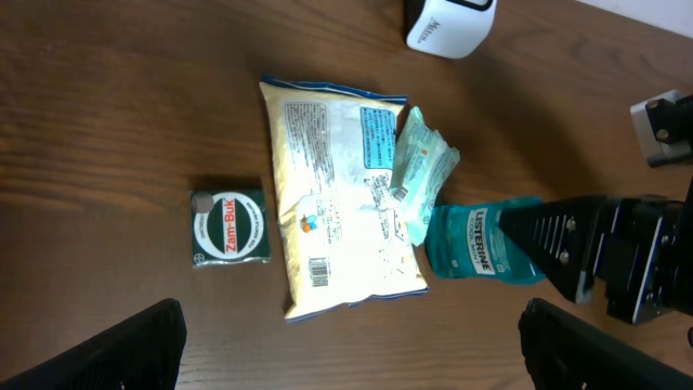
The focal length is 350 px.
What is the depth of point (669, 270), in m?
0.189
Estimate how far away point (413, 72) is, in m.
0.413
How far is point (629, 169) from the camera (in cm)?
52.5
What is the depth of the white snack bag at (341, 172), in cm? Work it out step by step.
Real size ~ 19.4 cm
Opposite edges: (332, 85), (356, 301)
Size in pixels = sqrt((356 - 332)**2 + (301 - 85)**2) = 217 px
Depth = focal length * real size / size in pixels = 350 * 19.4 / 217 = 31.3 cm
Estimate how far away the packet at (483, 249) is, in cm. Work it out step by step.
Real size ~ 6.3 cm
Opposite edges: (482, 205), (485, 277)
Size in pixels = sqrt((485 - 482)**2 + (277 - 205)**2) = 72 px
Depth = focal length * real size / size in pixels = 350 * 6.3 / 72 = 30.6 cm
